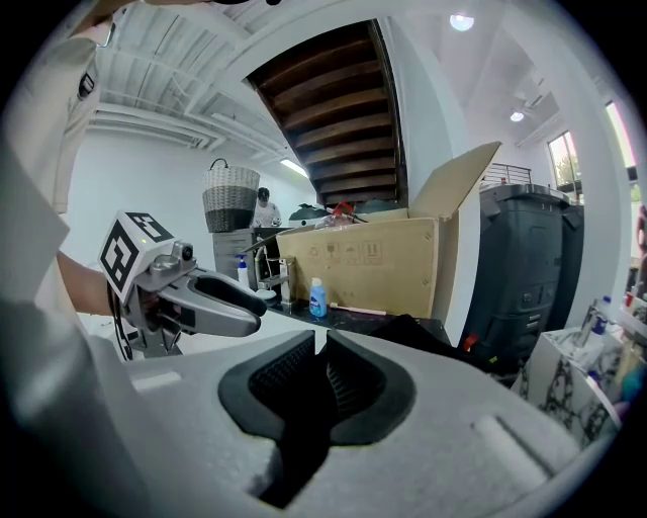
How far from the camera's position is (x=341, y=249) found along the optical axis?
1.438ft

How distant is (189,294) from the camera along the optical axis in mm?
118

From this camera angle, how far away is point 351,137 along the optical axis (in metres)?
1.483

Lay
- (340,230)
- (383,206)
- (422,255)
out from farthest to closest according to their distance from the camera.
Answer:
(383,206), (340,230), (422,255)

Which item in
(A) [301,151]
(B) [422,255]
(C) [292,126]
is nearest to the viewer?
(B) [422,255]

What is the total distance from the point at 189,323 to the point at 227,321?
4.0cm

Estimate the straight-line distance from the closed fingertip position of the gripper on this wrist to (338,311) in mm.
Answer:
393

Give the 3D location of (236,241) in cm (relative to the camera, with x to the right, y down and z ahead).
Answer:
(-53.3, -9.2, 89.0)

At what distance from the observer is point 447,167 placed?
44.5 cm

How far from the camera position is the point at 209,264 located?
2027mm

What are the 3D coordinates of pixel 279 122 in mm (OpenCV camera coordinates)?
(-469, -1521, 1389)

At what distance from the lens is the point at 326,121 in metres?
1.382

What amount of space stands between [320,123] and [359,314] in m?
1.946

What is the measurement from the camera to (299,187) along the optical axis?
361.2cm

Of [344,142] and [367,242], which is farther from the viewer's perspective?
[344,142]

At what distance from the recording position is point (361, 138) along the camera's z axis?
148.9cm

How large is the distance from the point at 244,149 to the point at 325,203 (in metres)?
1.802

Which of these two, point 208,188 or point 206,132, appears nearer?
point 208,188

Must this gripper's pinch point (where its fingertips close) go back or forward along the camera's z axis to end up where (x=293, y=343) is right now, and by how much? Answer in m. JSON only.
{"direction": "back", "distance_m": 0.020}

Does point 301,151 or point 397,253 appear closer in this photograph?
point 397,253

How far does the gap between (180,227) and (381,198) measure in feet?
9.557

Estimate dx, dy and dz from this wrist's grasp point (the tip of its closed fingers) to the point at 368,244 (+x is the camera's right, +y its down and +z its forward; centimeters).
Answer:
(13.5, -8.4, 29.0)

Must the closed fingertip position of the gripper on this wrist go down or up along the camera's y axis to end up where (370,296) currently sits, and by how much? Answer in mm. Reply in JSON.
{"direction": "down", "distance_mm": 71}

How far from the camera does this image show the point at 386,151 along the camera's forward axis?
150.7 cm

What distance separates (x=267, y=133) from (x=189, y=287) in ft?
9.056

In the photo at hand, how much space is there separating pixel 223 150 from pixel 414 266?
122.31 inches

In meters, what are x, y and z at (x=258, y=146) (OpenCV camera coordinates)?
(-1.019, -1.797, 2.085)
